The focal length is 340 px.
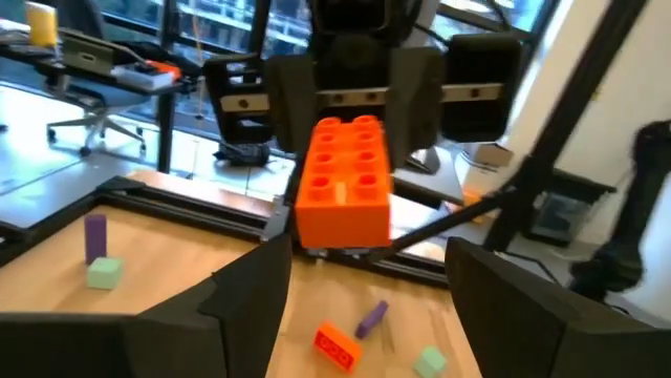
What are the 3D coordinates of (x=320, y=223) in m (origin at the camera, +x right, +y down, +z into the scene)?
(-0.006, 0.011, 0.116)

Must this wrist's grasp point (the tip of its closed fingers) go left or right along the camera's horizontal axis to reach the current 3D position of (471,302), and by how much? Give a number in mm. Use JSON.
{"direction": "right", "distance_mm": 25}

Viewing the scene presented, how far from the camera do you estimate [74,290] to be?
440mm

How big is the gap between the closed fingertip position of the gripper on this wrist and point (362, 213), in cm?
1.3

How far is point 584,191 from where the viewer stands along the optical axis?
305.9 centimetres

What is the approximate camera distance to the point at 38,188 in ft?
6.615

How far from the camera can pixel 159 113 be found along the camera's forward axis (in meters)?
2.013

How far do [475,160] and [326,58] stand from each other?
3.162 metres

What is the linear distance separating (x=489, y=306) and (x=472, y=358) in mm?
533

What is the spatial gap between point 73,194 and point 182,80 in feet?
3.179

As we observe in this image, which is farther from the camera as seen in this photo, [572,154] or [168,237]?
[572,154]

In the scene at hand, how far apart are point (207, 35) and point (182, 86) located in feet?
4.579

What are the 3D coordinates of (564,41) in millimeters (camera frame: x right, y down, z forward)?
(1858, -1238, 2757)

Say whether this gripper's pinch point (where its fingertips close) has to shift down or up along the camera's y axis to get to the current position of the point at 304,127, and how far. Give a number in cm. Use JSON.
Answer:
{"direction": "up", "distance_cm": 5.7}

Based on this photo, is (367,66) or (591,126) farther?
(591,126)

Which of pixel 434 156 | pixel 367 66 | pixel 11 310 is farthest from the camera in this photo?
pixel 434 156

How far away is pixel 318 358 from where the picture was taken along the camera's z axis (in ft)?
1.476

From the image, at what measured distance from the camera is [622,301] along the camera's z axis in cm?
273.5

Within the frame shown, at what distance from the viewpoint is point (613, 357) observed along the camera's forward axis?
1.86 inches

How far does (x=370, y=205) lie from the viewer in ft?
0.365

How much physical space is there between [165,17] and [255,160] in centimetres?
150.9

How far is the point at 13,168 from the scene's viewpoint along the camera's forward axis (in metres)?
2.117

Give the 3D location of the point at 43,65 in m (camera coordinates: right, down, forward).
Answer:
(-1.436, -0.615, 1.632)

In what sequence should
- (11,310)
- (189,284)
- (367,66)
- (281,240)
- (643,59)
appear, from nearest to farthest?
(281,240) < (367,66) < (11,310) < (189,284) < (643,59)

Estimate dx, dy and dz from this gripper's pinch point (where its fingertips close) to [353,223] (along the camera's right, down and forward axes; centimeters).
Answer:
(-0.5, -0.9, 0.6)

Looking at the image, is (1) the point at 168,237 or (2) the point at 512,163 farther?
(2) the point at 512,163

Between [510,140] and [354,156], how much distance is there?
337.9cm
